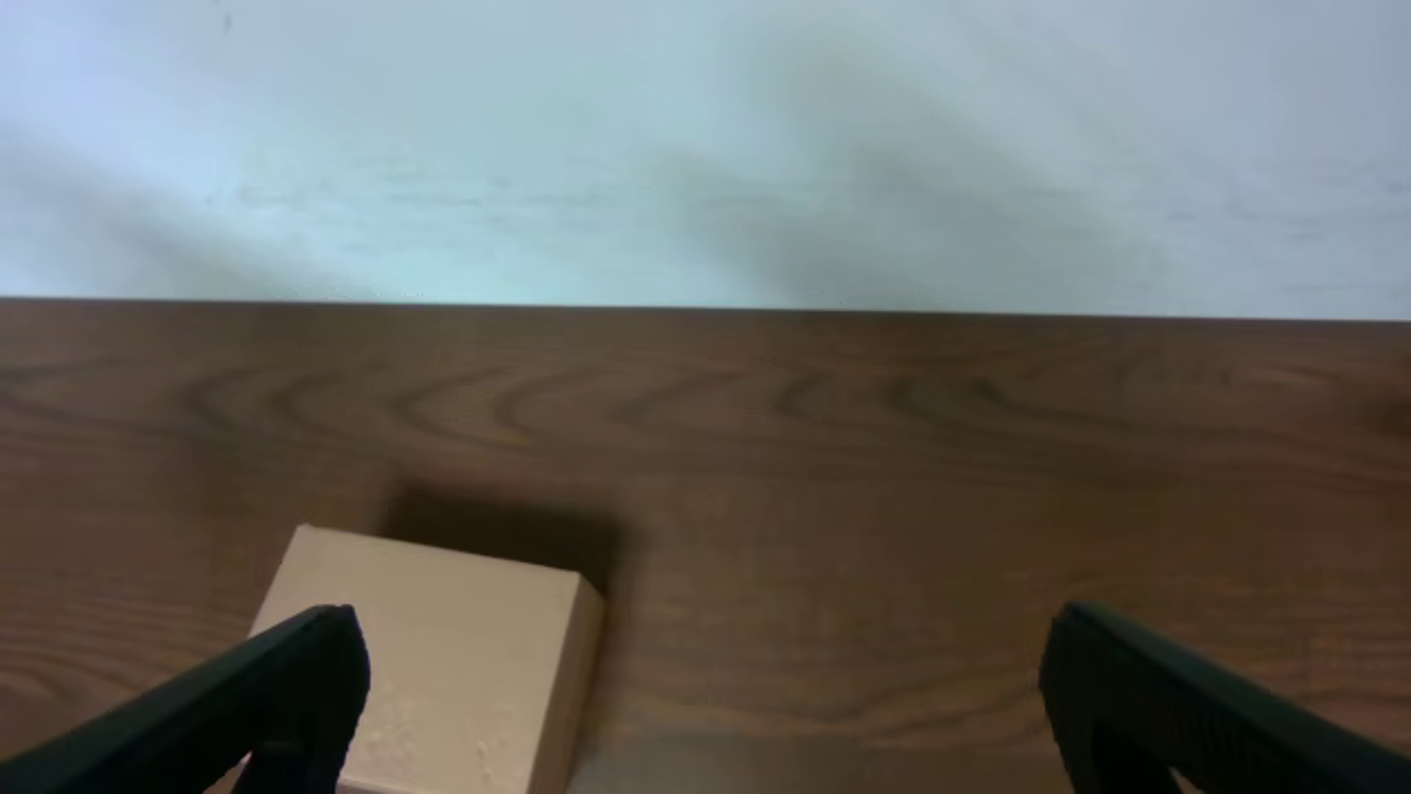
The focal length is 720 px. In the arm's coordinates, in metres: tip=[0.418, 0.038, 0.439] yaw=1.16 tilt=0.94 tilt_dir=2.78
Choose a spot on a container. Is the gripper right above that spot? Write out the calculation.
Container: pixel (442, 662)
Going straight down, the gripper lands at: (743, 763)
Error right in the image ≈ -0.178 m
Error up in the image ≈ 0.050 m
Image right, in the arm's axes = (cos(yaw), sin(yaw)) = (cos(1.16), sin(1.16)) = (0.399, 0.917)
Image up, in the arm's axes = (-sin(yaw), cos(yaw)) = (-0.917, 0.399)
Move = error right · image right + error up · image up = -0.178 · (0.399, 0.917) + 0.050 · (-0.917, 0.399) = (-0.117, -0.143) m
New position = tip + move = (0.418, 0.038) + (-0.117, -0.143) = (0.301, -0.105) m
Distance to move = √((-0.117)² + (-0.143)²) = 0.185 m
Lined up (within 0.02 m)? 0.185 ≥ 0.02, so no
